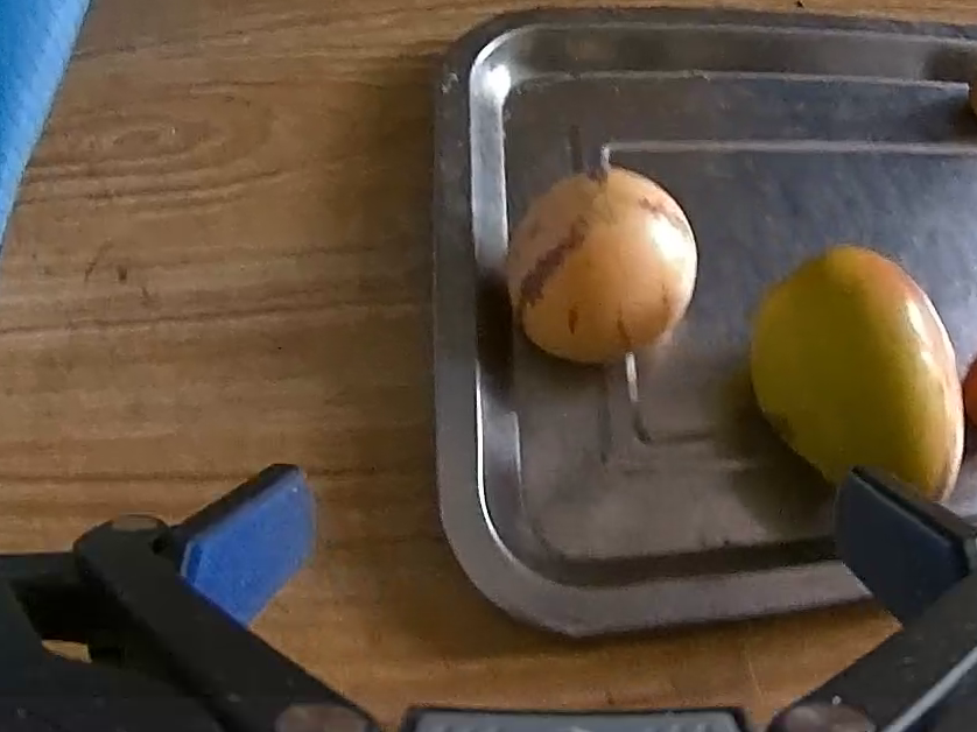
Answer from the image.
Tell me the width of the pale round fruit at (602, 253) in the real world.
approximately 2.0 in
